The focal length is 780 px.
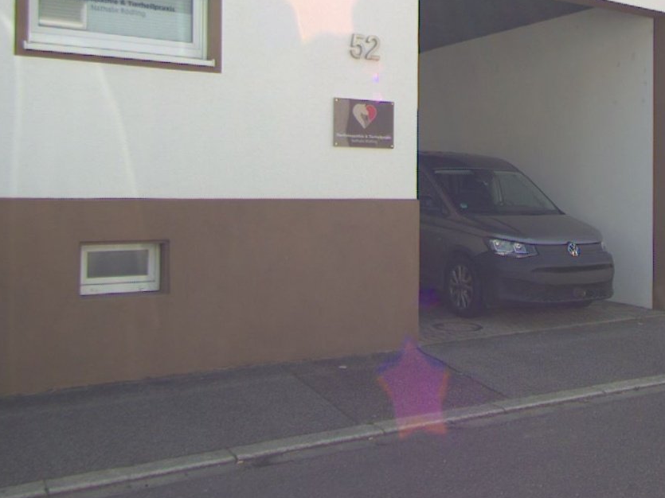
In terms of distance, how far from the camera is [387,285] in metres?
6.97

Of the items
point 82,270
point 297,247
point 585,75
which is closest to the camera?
point 82,270

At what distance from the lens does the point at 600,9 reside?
9.52 metres

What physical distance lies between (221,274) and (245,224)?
0.42 meters

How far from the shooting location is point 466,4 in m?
10.1

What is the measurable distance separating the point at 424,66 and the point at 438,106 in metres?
0.80

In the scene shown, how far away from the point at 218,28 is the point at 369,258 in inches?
88.0

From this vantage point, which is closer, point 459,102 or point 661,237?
point 661,237

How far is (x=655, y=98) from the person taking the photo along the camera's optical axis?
8.89 m

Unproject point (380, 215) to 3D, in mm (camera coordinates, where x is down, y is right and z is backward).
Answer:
(-278, 424, -6908)

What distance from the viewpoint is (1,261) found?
5.51 metres

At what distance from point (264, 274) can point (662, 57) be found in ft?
18.0

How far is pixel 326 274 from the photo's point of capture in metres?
6.65

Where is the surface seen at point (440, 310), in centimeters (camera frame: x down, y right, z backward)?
(63, 116, -845)

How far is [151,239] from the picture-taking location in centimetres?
619

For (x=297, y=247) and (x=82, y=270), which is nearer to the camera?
(x=82, y=270)

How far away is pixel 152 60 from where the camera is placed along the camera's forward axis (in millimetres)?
5913

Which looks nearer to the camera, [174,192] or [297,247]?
[174,192]

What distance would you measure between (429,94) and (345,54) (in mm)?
6602

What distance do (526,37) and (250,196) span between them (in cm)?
623

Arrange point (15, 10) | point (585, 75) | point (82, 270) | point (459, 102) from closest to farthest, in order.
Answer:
point (15, 10) → point (82, 270) → point (585, 75) → point (459, 102)

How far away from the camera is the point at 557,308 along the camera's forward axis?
8.50 m

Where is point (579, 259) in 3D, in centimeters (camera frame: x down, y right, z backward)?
(12, 270, -844)
